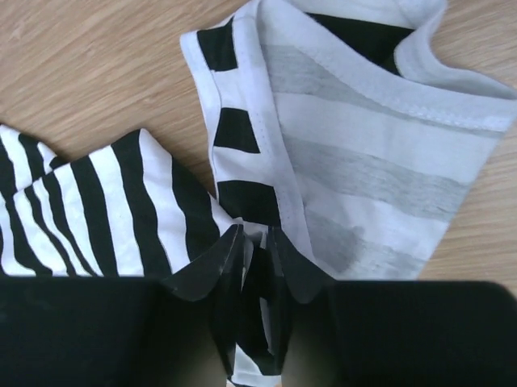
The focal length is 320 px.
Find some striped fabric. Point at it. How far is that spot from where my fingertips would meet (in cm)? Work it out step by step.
Where the fingertips would meet: at (253, 231), depth ≈ 14.9 cm
Striped fabric: at (350, 141), depth ≈ 14.2 cm
Ahead = object depth - fingertip depth = 14.2 - 14.9 = -0.7 cm
Right of the fingertips ≈ 4.4 cm
Down from the fingertips ≈ -4.1 cm
Total distance = √(ahead² + right² + down²) = √((-0.7)² + 4.4² + (-4.1)²) = 6.1 cm
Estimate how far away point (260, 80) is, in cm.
14.1
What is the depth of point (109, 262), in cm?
21.1
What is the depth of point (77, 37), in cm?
17.9
